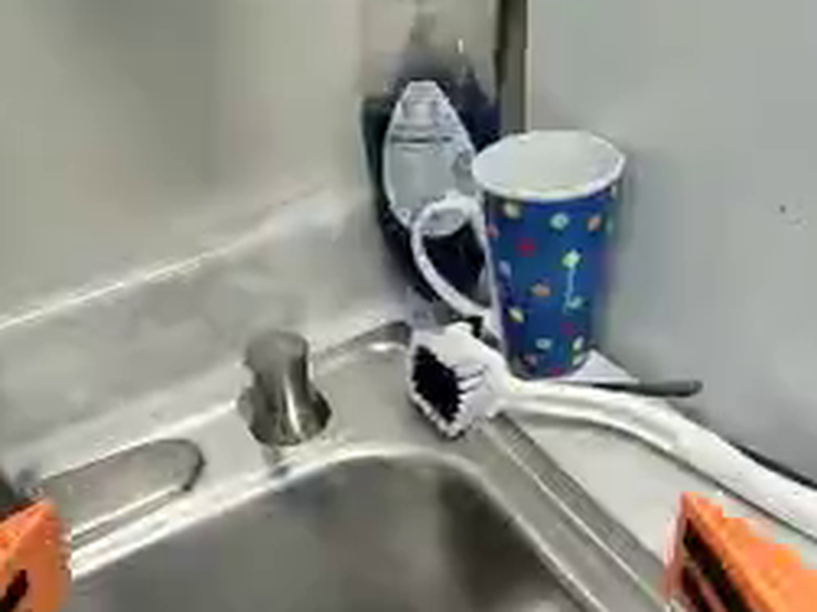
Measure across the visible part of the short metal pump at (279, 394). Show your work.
True size ~ 7.3 cm
Edge pixels: (259, 337), (297, 444)
Size in pixels = sqrt((297 - 259)**2 + (444 - 337)**2) = 114 px
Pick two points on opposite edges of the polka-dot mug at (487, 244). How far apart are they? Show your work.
True size ~ 12.7 cm
Edge pixels: (410, 233), (603, 262)
Size in pixels = sqrt((603 - 410)**2 + (262 - 233)**2) = 195 px
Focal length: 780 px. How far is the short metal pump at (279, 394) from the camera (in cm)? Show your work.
Depth = focal length * true size / size in pixels = 780 * 7.3 / 114 = 49.9 cm
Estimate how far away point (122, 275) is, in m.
0.52
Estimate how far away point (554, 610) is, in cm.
41.9
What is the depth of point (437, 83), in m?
0.49
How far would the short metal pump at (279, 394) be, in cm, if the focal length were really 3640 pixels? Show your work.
Depth = focal length * true size / size in pixels = 3640 * 7.3 / 114 = 233.1 cm
